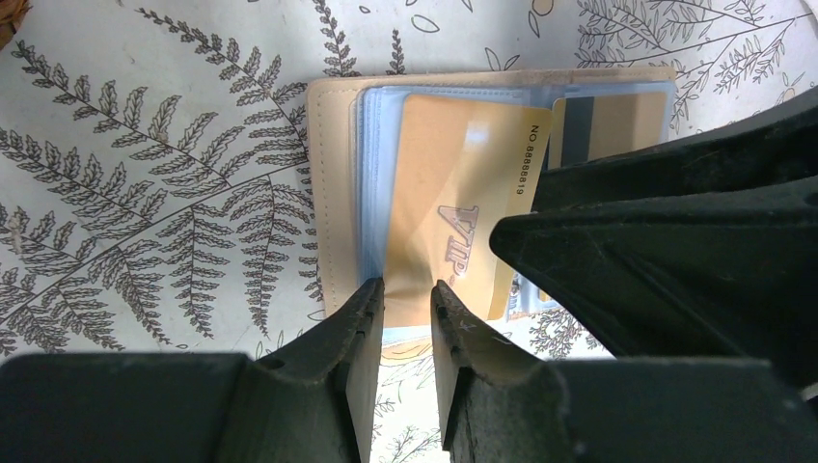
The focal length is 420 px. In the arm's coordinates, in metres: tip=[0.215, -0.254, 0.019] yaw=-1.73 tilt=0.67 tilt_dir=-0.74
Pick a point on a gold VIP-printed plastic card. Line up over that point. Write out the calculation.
Gold VIP-printed plastic card: at (473, 142)
Spot straight below the gripper: (401, 284)
Gap right in the image ≈ 0.024 m
Gap up in the image ≈ 0.051 m
Image right, in the arm's axes = (cos(yaw), sin(yaw)) = (cos(-1.73), sin(-1.73)) = (-0.159, -0.987)
Image up, in the arm's axes = (-sin(yaw), cos(yaw)) = (0.987, -0.159)
Move = gap right * image right + gap up * image up = 0.024 * (-0.159, -0.987) + 0.051 * (0.987, -0.159) = (0.047, -0.032) m
Goal = tip + move = (0.215, -0.254) + (0.047, -0.032) = (0.262, -0.286) m
Distance to move = sqrt(0.047^2 + (-0.032)^2) = 0.057 m
Lined up already (within 0.02 m)? 0.057 >= 0.02, so no
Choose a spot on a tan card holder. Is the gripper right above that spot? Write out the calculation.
Tan card holder: at (333, 94)
Spot straight below the gripper: (401, 284)
Gap right in the image ≈ -0.021 m
Gap up in the image ≈ 0.067 m
Image right, in the arm's axes = (cos(yaw), sin(yaw)) = (cos(-1.73), sin(-1.73)) = (-0.159, -0.987)
Image up, in the arm's axes = (-sin(yaw), cos(yaw)) = (0.987, -0.159)
Move = gap right * image right + gap up * image up = -0.021 * (-0.159, -0.987) + 0.067 * (0.987, -0.159) = (0.069, 0.010) m
Goal = tip + move = (0.215, -0.254) + (0.069, 0.010) = (0.284, -0.244) m
Distance to move = sqrt(0.069^2 + 0.010^2) = 0.070 m
Lined up (within 0.02 m)? 0.070 >= 0.02, so no
